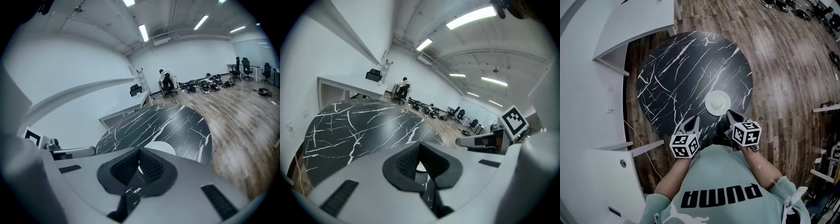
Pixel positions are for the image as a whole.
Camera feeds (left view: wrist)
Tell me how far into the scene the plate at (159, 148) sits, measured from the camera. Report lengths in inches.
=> Roughly 10.3 in
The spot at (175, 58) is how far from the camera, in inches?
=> Roughly 116.8 in
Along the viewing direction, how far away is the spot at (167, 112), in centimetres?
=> Roughly 47.5 cm
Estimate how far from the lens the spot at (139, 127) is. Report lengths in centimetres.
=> Roughly 46.5 cm
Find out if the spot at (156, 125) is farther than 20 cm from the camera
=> Yes
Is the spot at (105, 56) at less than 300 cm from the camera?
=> Yes
